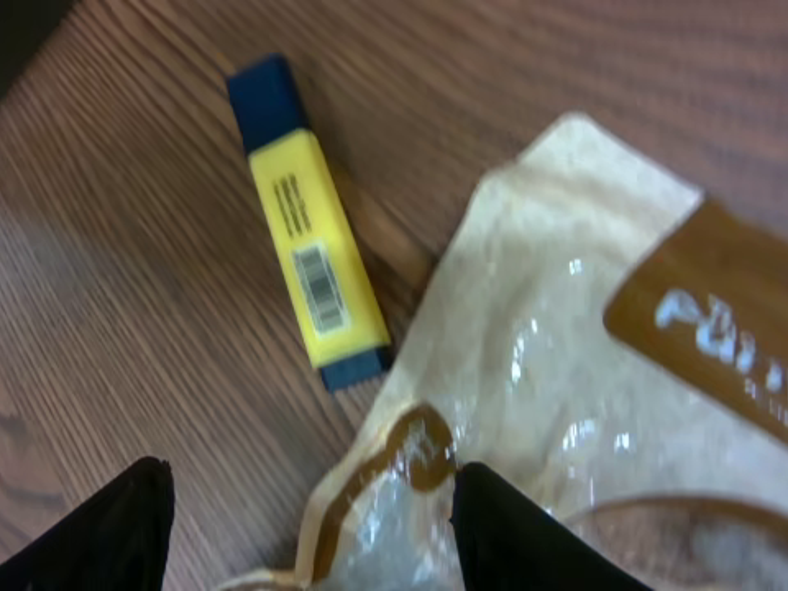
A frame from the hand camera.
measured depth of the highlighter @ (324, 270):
16.5 centimetres
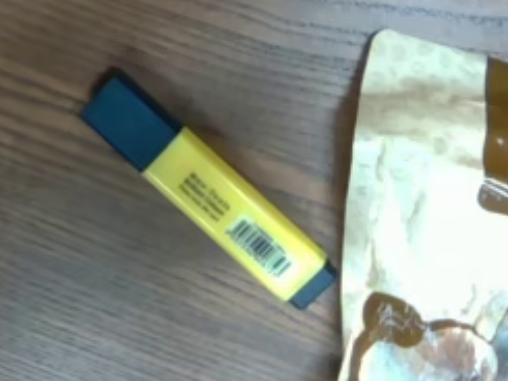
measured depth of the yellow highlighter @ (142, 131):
25.1 centimetres
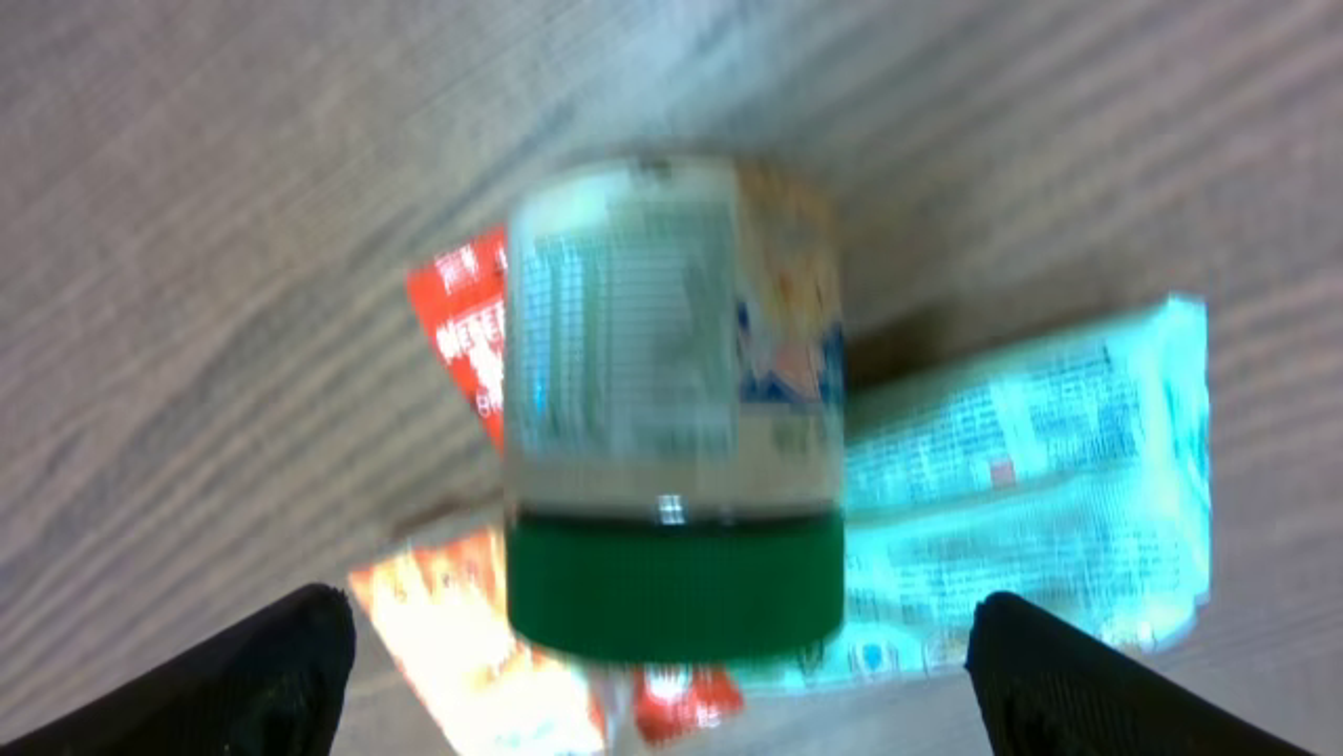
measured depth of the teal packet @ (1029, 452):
15.4 centimetres
